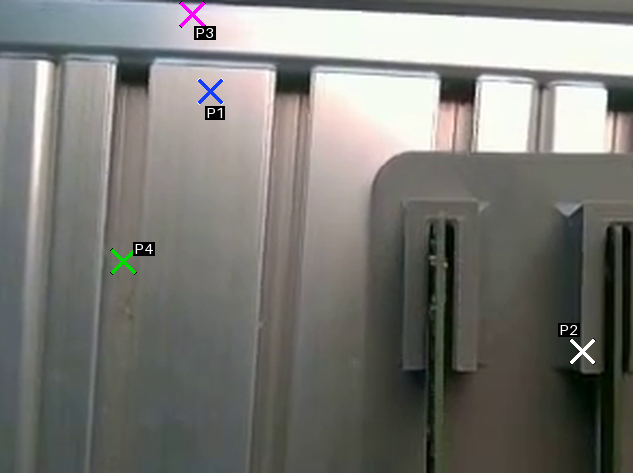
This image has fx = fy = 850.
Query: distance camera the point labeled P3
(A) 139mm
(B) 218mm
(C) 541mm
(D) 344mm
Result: (B) 218mm
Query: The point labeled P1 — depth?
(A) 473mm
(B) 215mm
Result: (B) 215mm
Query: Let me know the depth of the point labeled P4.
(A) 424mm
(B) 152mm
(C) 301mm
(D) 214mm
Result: (D) 214mm
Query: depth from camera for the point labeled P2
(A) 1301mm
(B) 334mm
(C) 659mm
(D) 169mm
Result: (D) 169mm
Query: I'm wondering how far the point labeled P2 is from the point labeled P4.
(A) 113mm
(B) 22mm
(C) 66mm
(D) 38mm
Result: (A) 113mm
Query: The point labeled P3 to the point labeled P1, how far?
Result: 20mm.
